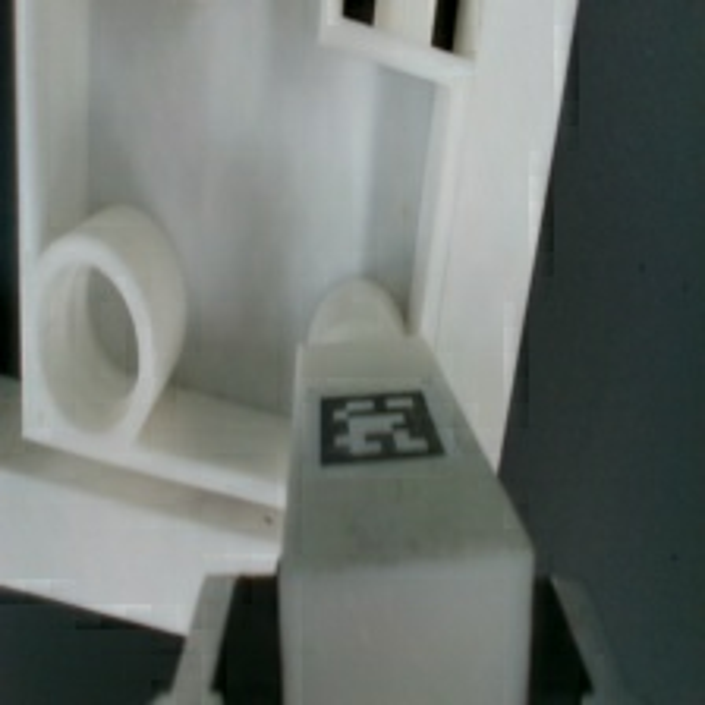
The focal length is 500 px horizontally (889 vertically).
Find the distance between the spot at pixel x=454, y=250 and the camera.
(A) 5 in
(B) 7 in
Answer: A
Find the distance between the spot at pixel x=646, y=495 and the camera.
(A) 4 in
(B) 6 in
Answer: B
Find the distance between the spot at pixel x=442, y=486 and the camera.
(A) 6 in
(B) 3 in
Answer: B
